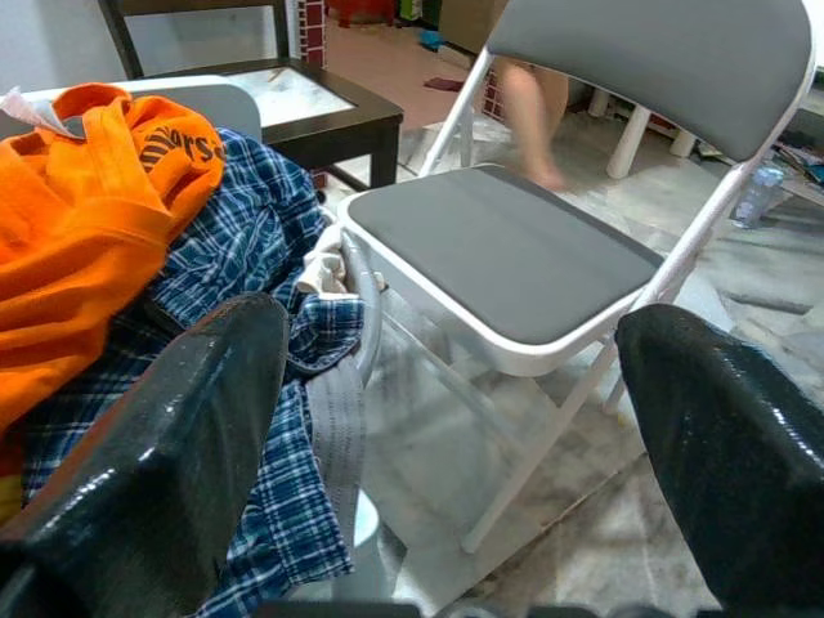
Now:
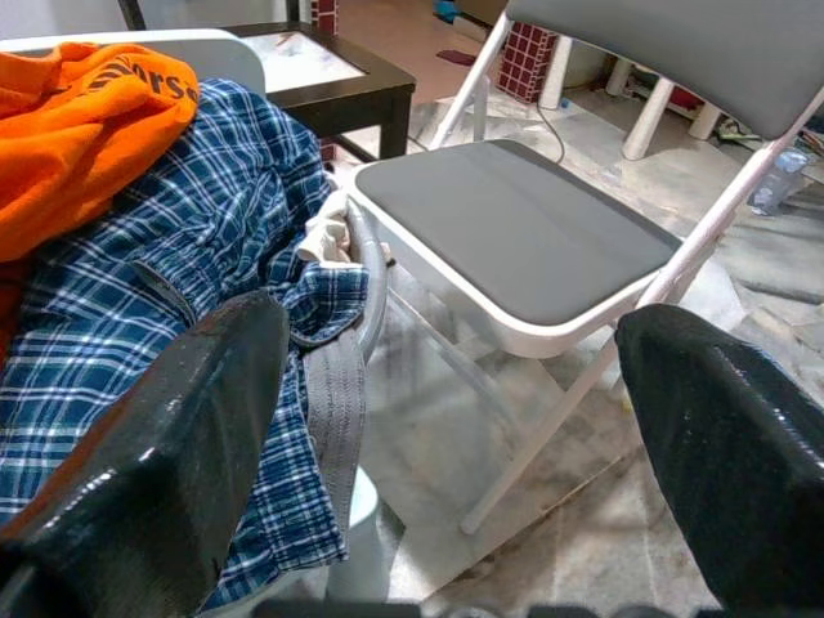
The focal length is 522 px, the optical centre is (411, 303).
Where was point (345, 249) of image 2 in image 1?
[341, 279]
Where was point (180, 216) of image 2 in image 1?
[186, 258]
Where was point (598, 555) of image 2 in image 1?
[598, 570]
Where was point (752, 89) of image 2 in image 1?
[720, 114]
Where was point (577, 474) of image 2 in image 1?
[575, 489]
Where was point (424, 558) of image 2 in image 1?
[426, 578]
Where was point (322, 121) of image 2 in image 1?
[313, 152]
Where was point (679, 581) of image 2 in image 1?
[679, 593]
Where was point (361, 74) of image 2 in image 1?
[350, 106]
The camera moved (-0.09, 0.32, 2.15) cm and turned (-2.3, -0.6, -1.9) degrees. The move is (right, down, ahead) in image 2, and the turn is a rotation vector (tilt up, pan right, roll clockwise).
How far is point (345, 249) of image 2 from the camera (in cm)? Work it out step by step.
Match in image 1: (341, 279)
Lens distortion: small
Corrected for the turn = (341, 279) rotated by (2.3, 0.6, 1.9) degrees = (348, 256)
Disparity in y = 256 − 249 = 7 px, too small to triangulate
Depth by eye ≈ 35.2 cm
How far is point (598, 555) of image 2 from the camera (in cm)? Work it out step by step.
Match in image 1: (598, 570)
Lens distortion: small
Corrected for the turn = (598, 570) rotated by (2.3, 0.6, 1.9) degrees = (592, 551)
Disparity in x = 592 − 598 = -6 px, too small to triangulate
Depth by eye ≈ 82.4 cm
